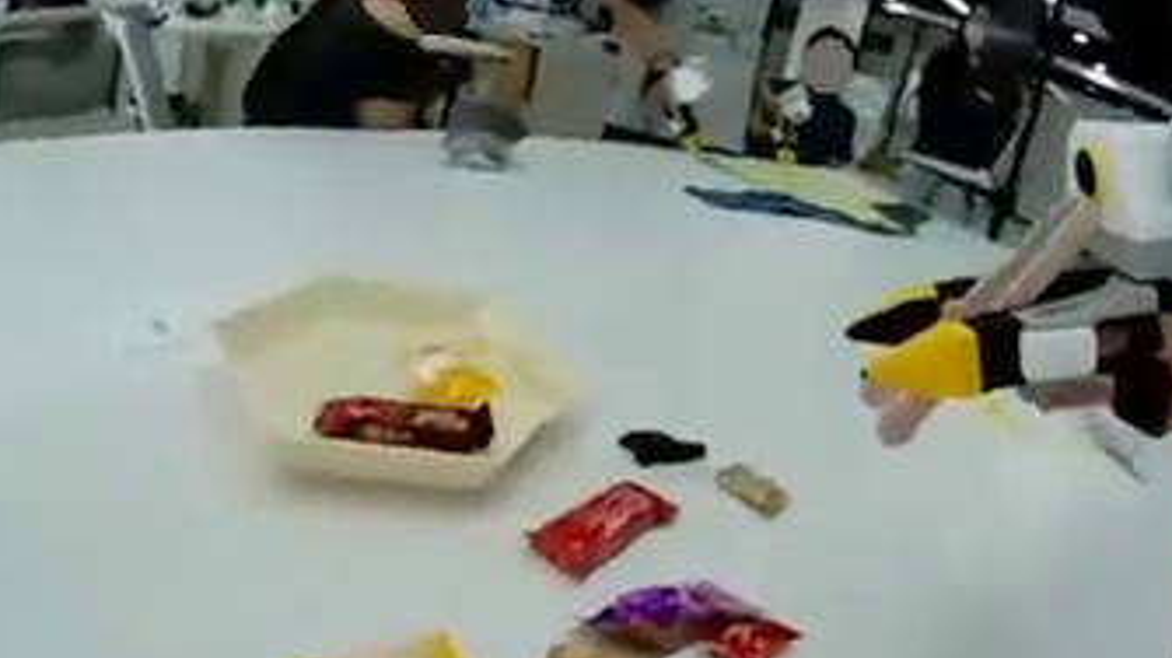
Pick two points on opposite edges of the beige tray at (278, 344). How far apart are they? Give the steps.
Real size ~ 20.1 cm
Edge pixels: (226, 365), (566, 403)
Size in the image = sqrt((566 - 226)**2 + (403 - 365)**2) = 342 px
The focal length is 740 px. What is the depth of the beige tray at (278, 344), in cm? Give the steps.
Depth = focal length * real size / size in the image = 740 * 20.1 / 342 = 43.5 cm
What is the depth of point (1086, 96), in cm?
438.7
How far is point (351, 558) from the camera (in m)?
0.31
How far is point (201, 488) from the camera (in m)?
0.32
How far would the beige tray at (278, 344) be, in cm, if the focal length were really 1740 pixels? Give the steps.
Depth = focal length * real size / size in the image = 1740 * 20.1 / 342 = 102.3 cm
